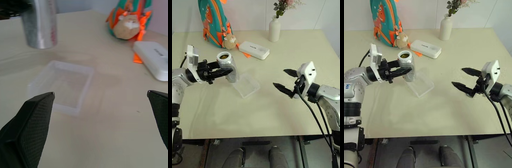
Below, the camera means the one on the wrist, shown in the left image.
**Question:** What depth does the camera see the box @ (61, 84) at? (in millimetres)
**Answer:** around 318 mm

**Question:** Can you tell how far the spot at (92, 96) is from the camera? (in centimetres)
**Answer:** around 29.4 cm

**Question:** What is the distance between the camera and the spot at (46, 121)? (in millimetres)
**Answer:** around 86 mm

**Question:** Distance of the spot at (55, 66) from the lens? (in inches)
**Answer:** around 14.1 in

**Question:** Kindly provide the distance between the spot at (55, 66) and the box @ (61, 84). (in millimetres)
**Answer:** around 66 mm

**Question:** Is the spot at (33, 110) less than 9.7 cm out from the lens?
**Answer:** yes

